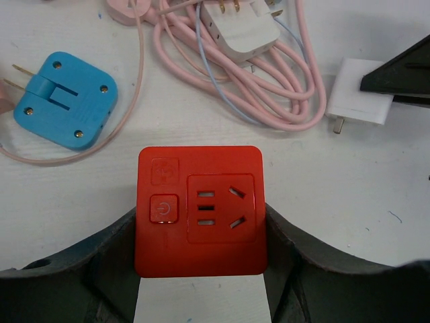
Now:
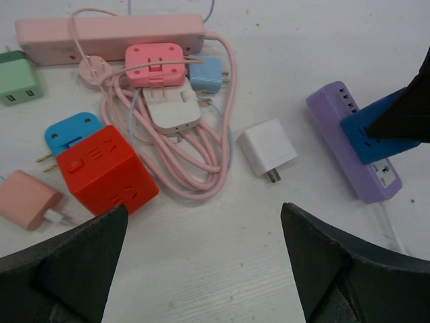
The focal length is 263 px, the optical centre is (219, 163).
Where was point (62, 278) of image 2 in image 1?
on the gripper
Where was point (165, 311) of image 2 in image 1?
hidden
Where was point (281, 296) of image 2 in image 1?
hidden
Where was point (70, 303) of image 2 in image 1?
on the gripper
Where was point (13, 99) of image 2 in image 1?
out of view
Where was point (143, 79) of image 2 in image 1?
out of view
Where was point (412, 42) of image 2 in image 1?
out of view
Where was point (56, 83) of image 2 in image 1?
out of view
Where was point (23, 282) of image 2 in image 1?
on the gripper
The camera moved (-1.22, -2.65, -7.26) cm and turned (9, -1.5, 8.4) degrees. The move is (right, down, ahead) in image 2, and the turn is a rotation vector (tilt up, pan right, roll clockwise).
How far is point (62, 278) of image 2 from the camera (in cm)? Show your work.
In image 1: it moves with the camera, so can't triangulate
Estimated depth ≈ 8.4 cm
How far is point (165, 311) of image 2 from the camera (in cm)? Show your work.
In image 1: hidden, so can't triangulate
Estimated depth ≈ 26.3 cm
